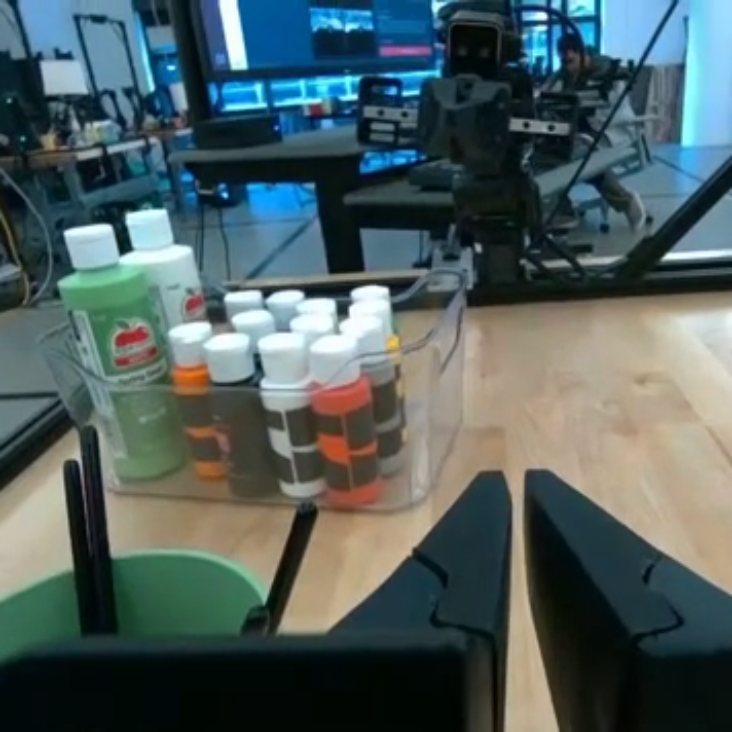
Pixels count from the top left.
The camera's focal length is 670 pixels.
<question>From the camera's point of view, which is nearer: the green cup or the larger green bottle located at column 116, row 317?</question>
<answer>the green cup</answer>
<question>What's the camera's distance to the larger white bottle located at column 157, row 255? In centimetres, please.</question>
<answer>44.5 centimetres</answer>
<question>The larger green bottle located at column 116, row 317, length end to end? In centimetres, please.</question>
<answer>15.7 centimetres</answer>
<question>how far apart the larger green bottle located at column 116, row 317 and the green cup located at column 188, row 595
In centimetres, please.</question>
<answer>27.9 centimetres</answer>
